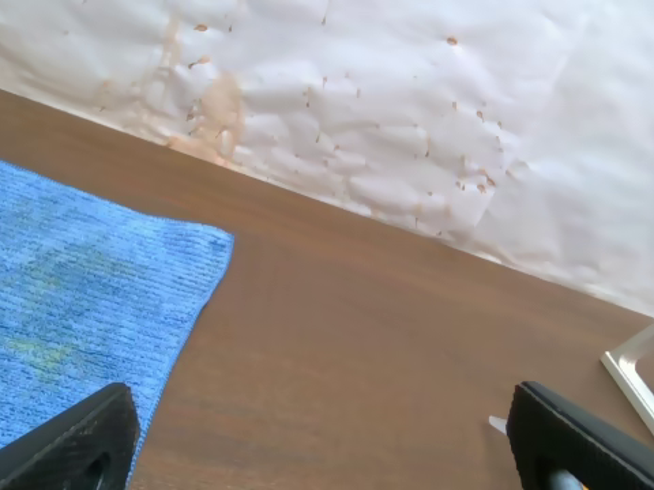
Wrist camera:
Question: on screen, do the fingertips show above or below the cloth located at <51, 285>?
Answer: Below.

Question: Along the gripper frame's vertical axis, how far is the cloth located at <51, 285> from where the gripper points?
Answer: 95mm down.

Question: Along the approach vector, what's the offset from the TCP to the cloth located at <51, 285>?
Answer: About 192mm.

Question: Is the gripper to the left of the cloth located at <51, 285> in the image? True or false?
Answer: False.

